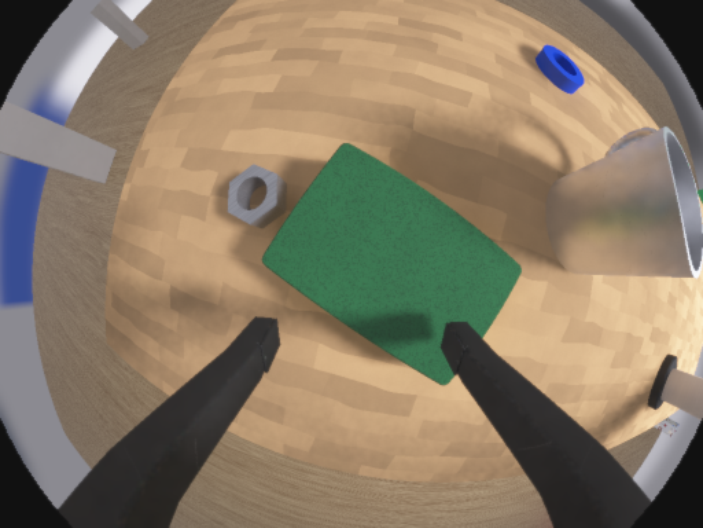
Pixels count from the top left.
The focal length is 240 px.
<question>how far is pixel (554, 200) in front of gripper along the direction its pointing</question>
<answer>4.5 centimetres.</answer>
<question>How far do I shift left or right to line up with pixel (486, 151)?</question>
<answer>8.6 centimetres to the right.</answer>
<question>Q: how far are the fingertips from the mug at (595, 213)?</question>
<answer>14.2 centimetres.</answer>
